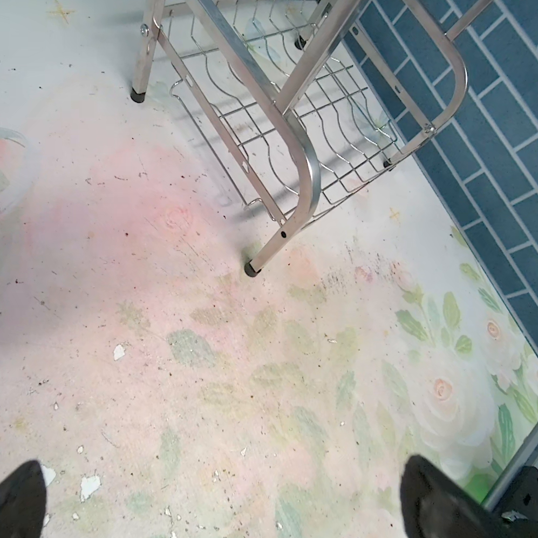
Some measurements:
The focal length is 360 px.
> How far does the hand need to go straight ahead to be even with the rack leg seen at column 150, row 24?
(a) 0.098 m
(b) 0.179 m
(c) 0.588 m
(d) 0.324 m
d
> How far does the hand need to go straight ahead to be even with the dish rack seen at column 305, row 138?
(a) 0.211 m
(b) 0.109 m
a
> In which direction and by how much should the end effector translate sideways to align with the dish rack seen at column 305, row 138?
(a) 0.060 m left
(b) 0.060 m right
b
> Compute the x-y correction (gripper frame, no approach) needed to point the gripper at the rack leg seen at column 150, row 24.
(a) 0.067 m left; 0.116 m up
(b) 0.067 m left; 0.116 m down
(c) 0.067 m right; 0.116 m down
(d) 0.067 m right; 0.116 m up
a
